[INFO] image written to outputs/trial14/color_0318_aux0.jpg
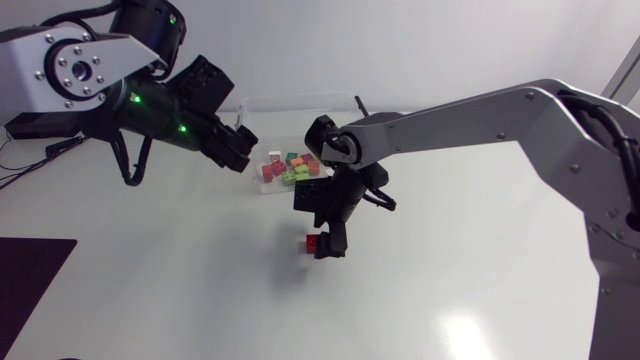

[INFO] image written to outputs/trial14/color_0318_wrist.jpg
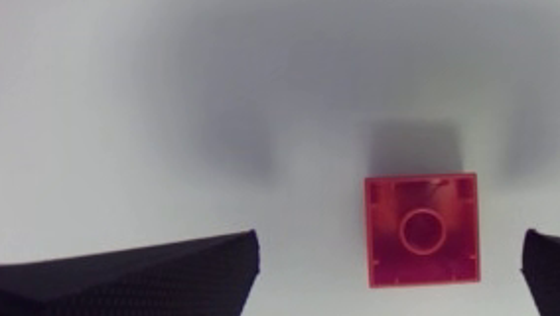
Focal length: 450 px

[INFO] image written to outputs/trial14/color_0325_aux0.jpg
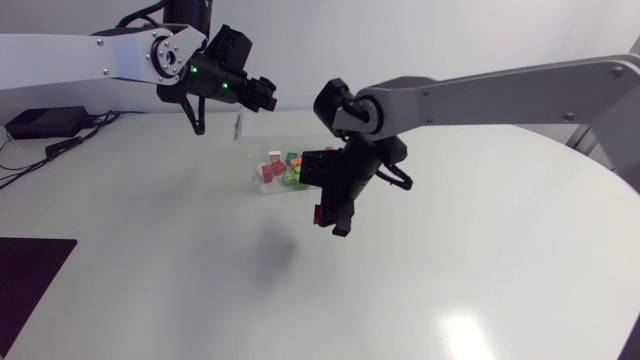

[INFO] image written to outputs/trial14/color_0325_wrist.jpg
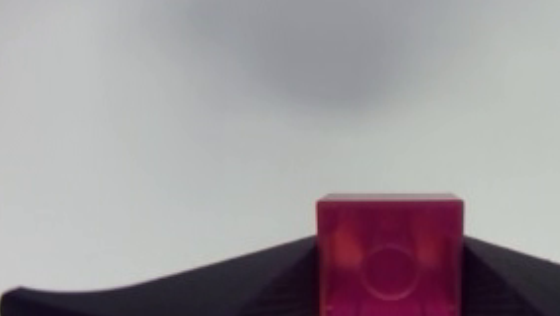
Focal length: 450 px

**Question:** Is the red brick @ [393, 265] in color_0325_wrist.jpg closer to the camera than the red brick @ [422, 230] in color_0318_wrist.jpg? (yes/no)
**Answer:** yes

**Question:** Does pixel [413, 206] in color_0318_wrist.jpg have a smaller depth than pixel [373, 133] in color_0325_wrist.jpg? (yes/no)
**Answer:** yes

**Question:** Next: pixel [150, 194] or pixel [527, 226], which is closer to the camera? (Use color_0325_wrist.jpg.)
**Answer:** pixel [527, 226]

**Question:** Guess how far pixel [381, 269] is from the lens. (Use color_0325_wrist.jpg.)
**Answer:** 8.8 cm

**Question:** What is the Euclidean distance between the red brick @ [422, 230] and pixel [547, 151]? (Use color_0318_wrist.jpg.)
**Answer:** 5.4 cm

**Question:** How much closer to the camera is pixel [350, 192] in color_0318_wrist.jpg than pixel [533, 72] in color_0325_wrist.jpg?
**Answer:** 4.3 cm

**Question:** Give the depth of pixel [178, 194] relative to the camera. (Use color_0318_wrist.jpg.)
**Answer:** 16.2 cm

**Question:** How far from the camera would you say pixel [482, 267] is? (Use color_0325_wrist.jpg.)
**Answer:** 7.1 cm

